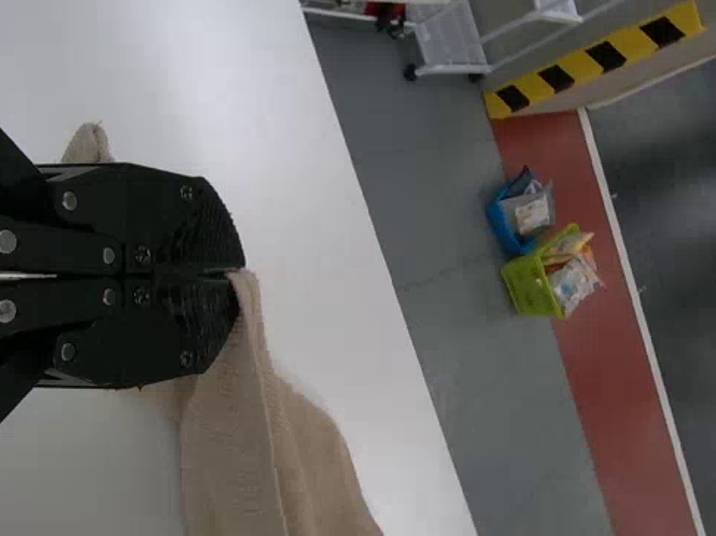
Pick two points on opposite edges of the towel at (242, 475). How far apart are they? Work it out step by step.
Actual size ~ 11.9 cm
Opposite edges: (183, 502), (339, 434)
Size in pixels = sqrt((339 - 183)**2 + (502 - 434)**2) = 170 px
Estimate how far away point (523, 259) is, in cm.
202.1
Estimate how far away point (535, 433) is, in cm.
208.9
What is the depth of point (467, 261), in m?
1.969
